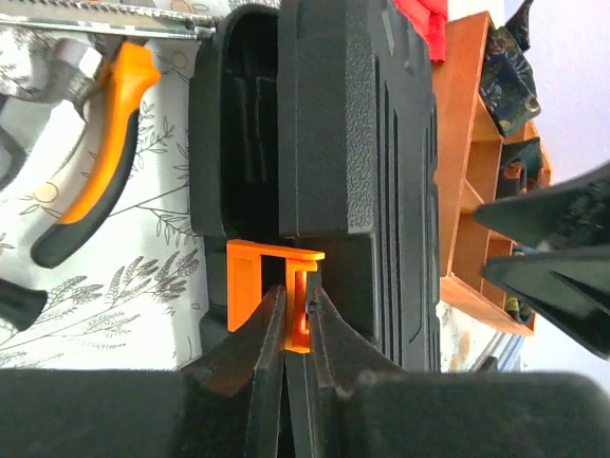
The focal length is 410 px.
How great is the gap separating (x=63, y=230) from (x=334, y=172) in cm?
10.0

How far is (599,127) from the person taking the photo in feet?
1.913

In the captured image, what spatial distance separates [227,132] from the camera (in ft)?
0.567

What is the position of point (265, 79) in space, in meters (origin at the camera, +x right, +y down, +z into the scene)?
(-0.017, -0.066, 0.185)

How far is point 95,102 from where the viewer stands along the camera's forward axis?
6.60 inches

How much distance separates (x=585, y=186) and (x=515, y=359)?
50.7 cm

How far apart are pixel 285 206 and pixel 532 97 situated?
0.323 metres

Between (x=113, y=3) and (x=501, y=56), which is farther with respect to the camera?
(x=501, y=56)

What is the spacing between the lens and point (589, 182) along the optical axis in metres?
0.269

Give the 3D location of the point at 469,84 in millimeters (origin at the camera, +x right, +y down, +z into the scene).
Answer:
(148, -130, 371)

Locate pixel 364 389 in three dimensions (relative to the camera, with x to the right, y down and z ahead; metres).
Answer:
(0.005, 0.013, 0.033)

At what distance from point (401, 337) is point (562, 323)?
10.4 cm

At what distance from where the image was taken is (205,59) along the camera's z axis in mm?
176

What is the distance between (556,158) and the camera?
24.49 inches

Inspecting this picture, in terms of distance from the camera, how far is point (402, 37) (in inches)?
7.57

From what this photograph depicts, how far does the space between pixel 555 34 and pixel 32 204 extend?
0.689 metres

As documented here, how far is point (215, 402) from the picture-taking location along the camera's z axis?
0.038 metres

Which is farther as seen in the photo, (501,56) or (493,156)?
(493,156)

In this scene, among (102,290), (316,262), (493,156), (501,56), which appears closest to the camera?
(316,262)

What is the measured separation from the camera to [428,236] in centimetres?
24.6

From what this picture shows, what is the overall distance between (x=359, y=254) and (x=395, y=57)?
92mm

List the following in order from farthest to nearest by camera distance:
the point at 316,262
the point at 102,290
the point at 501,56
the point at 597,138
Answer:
1. the point at 597,138
2. the point at 501,56
3. the point at 102,290
4. the point at 316,262

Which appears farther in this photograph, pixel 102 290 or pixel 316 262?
pixel 102 290
